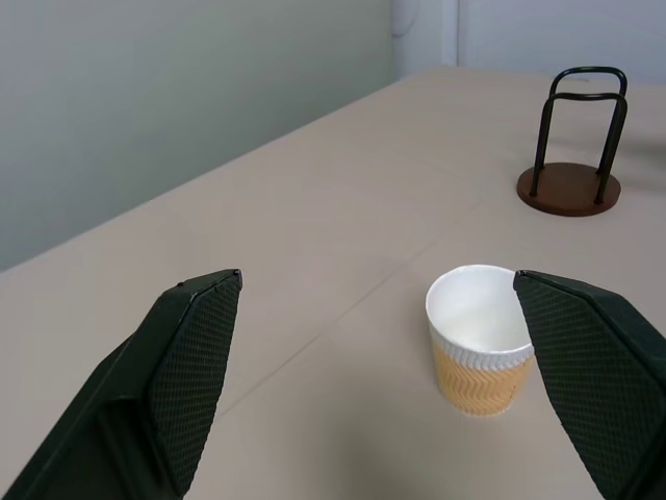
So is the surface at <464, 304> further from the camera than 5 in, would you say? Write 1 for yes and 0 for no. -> 1
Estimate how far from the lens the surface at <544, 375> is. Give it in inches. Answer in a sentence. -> The depth of the surface at <544, 375> is 3.6 in.
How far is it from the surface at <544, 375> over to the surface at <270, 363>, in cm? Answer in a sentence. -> The straight-line distance between the surface at <544, 375> and the surface at <270, 363> is 28.9 cm.
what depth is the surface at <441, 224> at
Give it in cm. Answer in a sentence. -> From where the picture was taken, the surface at <441, 224> is about 45.4 cm away.
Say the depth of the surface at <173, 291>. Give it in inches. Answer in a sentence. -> In camera coordinates, the surface at <173, 291> has a depth of 3.2 in.
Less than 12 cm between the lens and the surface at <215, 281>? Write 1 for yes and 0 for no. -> 1
